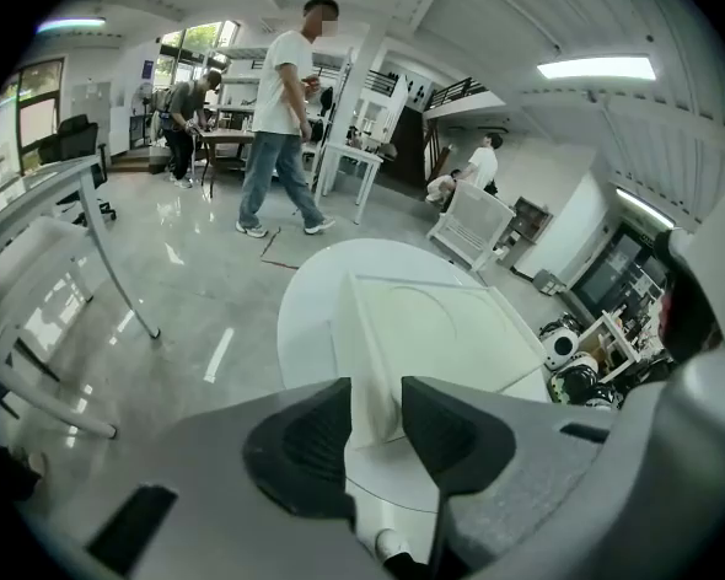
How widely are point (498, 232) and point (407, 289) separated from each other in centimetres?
129.4

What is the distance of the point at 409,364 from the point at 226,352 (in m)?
0.952

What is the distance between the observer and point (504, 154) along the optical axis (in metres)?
3.128

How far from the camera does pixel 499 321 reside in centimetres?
21.1

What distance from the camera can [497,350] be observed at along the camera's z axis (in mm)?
171

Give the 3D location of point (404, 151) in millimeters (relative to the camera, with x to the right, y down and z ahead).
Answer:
(1239, -4263, 4834)

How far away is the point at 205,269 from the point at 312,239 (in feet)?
2.913

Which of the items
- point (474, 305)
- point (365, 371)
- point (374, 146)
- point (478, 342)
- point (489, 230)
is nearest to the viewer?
point (365, 371)

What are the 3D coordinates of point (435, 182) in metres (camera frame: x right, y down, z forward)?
(1.495, -2.256, 3.376)

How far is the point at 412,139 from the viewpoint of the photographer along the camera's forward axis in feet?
16.290

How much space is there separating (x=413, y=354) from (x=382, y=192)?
3408 mm

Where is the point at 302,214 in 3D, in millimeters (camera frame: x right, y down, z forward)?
(-527, -659, 1535)

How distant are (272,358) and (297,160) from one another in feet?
4.485

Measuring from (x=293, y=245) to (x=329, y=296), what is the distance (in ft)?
4.491

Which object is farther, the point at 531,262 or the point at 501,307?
the point at 531,262

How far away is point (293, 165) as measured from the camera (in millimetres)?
1217

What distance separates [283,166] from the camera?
3.956ft

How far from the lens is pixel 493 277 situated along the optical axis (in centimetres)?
246.7

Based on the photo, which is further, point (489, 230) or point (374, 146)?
point (374, 146)

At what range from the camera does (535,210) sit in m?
2.622

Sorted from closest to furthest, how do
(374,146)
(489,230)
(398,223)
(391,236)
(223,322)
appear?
(223,322) < (489,230) < (391,236) < (398,223) < (374,146)

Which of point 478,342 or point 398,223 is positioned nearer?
point 478,342

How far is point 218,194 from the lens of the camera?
1730mm
